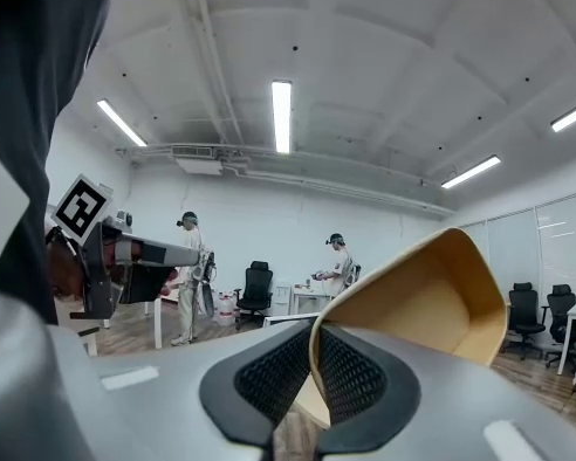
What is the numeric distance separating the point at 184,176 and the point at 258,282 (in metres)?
3.202

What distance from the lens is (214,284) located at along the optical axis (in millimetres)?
3589

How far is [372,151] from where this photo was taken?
348.9cm

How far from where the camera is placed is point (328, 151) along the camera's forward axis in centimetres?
395.6

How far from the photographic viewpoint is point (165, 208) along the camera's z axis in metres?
3.993

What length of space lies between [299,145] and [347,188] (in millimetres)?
1589

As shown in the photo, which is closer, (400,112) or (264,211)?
(400,112)

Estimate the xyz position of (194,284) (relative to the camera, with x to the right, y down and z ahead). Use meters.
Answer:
(-1.214, 0.680, 2.150)

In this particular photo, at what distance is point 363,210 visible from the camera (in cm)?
393.7

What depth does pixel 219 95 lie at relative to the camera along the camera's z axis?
253.4cm

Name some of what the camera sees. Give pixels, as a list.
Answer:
- container [437, 297]

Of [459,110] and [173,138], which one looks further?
[173,138]

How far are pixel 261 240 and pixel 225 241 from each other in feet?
2.601

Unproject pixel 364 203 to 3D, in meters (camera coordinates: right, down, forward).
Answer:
(1.832, -0.687, 3.982)

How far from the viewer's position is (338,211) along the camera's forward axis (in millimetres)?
3928

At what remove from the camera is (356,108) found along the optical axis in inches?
102.55

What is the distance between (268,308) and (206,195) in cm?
286.4
